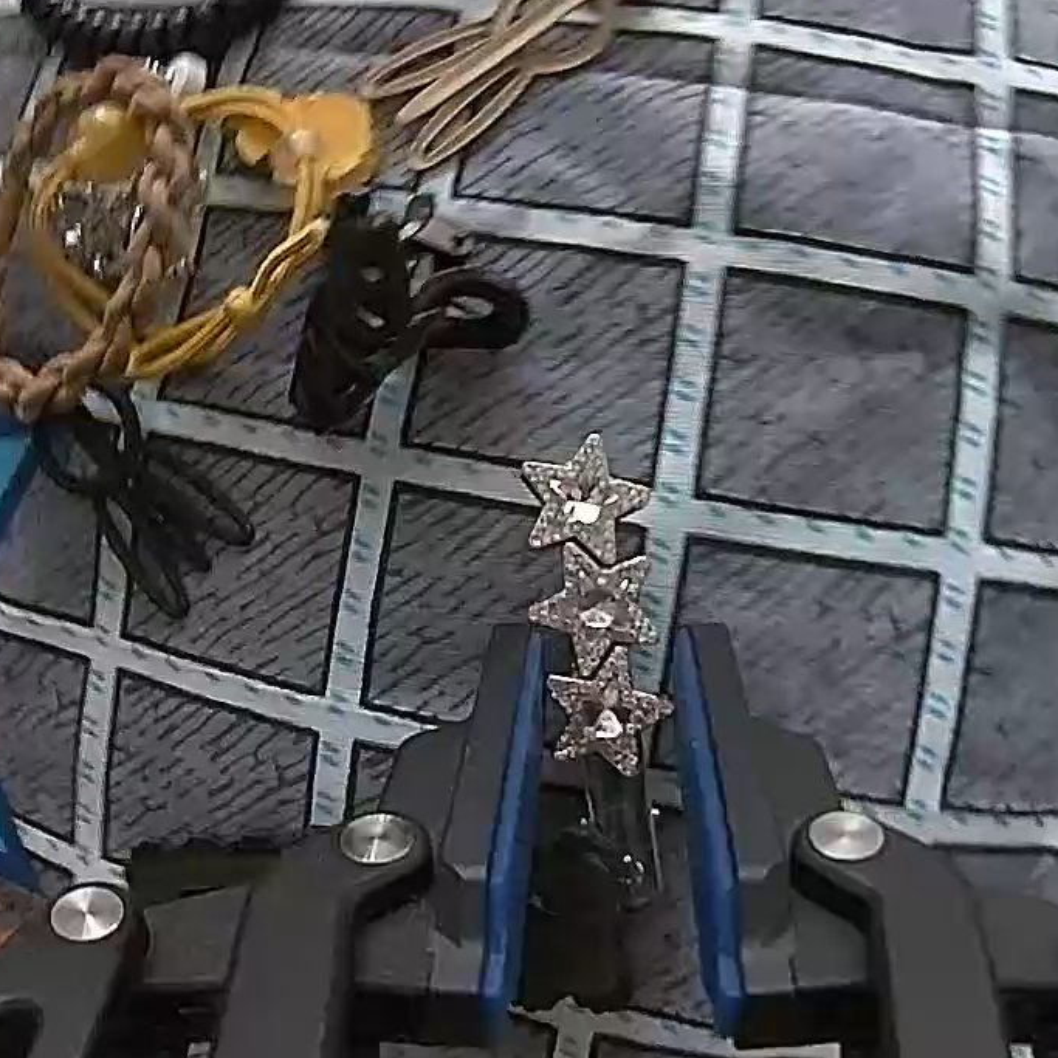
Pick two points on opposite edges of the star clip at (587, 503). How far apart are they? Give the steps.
Actual size ~ 1.6 cm
Edge pixels: (582, 443), (592, 554)
Apparent size = sqrt((592 - 582)**2 + (554 - 443)**2) = 111 px
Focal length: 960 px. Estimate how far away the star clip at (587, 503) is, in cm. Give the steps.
Distance = focal length * actual size / apparent size = 960 * 1.6 / 111 = 13.8 cm
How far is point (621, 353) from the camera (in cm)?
14.0
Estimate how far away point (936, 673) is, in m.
0.129
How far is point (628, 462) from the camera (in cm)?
13.7
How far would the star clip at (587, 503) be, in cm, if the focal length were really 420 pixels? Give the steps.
Distance = focal length * actual size / apparent size = 420 * 1.6 / 111 = 6.1 cm
